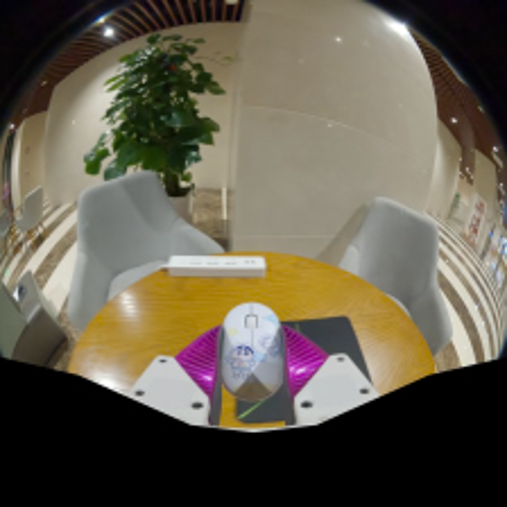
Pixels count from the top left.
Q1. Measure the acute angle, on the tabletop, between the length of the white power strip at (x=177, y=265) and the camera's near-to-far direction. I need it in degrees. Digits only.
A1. 83

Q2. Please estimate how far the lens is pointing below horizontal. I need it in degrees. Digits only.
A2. 36

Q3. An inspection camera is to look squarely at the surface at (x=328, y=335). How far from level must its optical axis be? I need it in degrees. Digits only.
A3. 90

